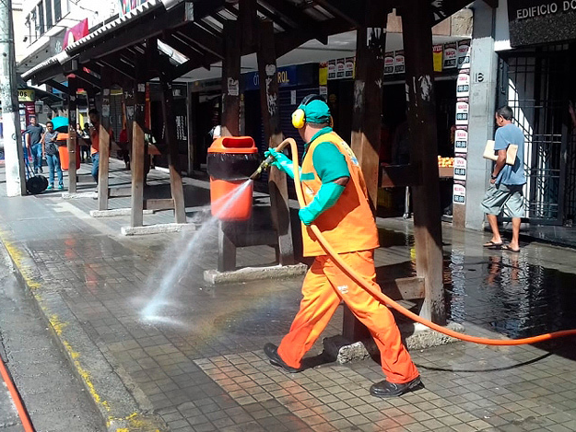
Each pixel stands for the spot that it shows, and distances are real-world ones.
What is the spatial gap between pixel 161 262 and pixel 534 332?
4604mm

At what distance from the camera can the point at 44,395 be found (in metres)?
4.74

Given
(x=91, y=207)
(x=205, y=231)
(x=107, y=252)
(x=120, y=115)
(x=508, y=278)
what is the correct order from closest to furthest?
(x=508, y=278), (x=107, y=252), (x=205, y=231), (x=91, y=207), (x=120, y=115)

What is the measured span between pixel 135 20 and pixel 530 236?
6461 millimetres

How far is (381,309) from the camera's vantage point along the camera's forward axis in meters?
4.33

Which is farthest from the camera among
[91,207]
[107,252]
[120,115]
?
[120,115]

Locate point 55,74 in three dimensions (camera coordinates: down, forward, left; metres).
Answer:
(-3.15, 14.62, 5.15)

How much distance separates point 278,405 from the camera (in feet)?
13.7

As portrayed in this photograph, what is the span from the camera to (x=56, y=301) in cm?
658

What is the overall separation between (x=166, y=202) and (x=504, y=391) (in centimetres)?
735

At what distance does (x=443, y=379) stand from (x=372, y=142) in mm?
1809

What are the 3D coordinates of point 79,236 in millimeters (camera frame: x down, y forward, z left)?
(314, 10233, 3229)

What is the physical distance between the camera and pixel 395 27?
954cm

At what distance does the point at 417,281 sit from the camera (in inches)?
207

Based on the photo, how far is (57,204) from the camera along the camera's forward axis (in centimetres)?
1408

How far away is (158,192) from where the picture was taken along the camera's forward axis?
1576 cm

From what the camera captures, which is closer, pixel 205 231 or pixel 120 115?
pixel 205 231

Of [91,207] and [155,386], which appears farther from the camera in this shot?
[91,207]

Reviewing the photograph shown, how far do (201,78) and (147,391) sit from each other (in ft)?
50.7

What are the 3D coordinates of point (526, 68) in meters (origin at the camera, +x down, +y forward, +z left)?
(-2.29, 10.30, -3.71)

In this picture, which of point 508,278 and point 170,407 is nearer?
point 170,407

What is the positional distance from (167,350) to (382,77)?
271cm

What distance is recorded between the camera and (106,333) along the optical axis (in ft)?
18.5
